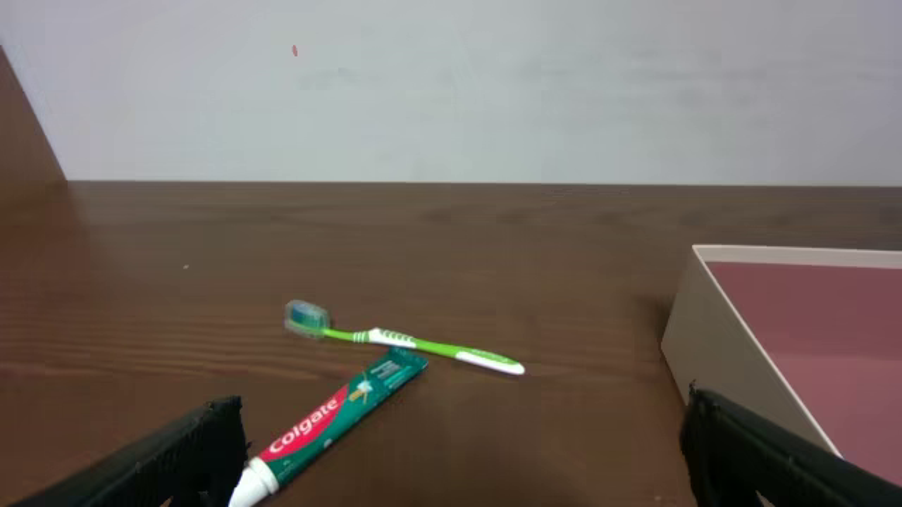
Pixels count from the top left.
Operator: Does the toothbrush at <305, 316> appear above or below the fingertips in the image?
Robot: Above.
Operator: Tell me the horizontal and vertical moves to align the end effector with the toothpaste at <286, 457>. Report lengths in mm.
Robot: left 93, then down 140
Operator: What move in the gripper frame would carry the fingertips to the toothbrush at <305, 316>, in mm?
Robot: left 116, then down 127, then forward 227
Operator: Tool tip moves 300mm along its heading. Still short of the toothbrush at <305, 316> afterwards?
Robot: Nope.
